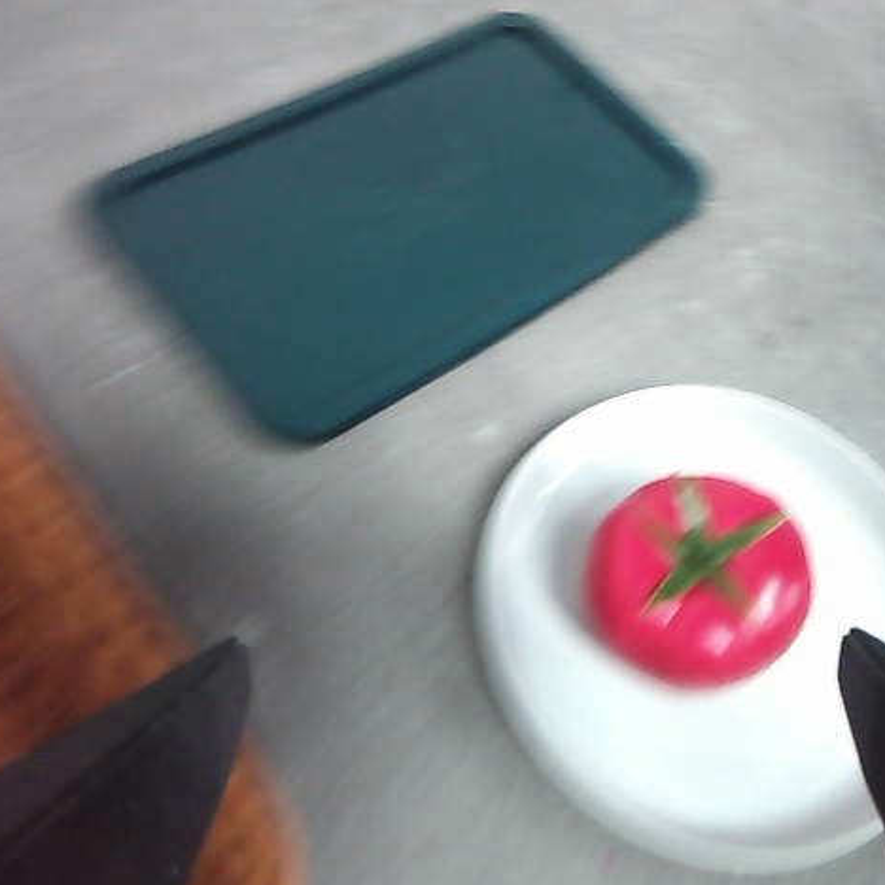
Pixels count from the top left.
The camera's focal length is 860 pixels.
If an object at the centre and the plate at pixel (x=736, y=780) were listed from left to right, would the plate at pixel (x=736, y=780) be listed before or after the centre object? after
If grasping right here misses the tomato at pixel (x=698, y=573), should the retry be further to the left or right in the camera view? right
